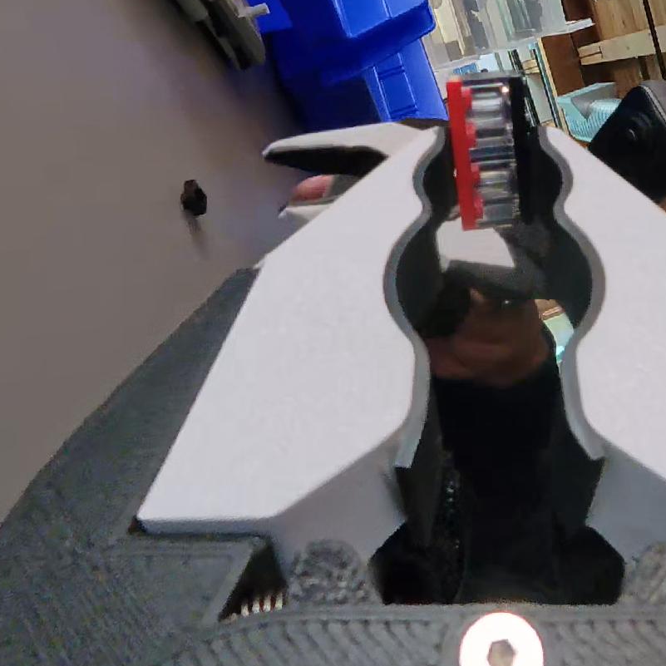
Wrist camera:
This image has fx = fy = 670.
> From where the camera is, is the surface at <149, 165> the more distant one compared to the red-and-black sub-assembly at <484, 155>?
yes
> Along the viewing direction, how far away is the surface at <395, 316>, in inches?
roughly 3.5 in
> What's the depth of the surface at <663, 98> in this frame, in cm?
roughly 25.5 cm
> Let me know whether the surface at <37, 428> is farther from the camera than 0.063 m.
yes
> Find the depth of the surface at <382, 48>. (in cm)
roughly 38.4 cm
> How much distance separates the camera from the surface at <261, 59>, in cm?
roughly 30.7 cm
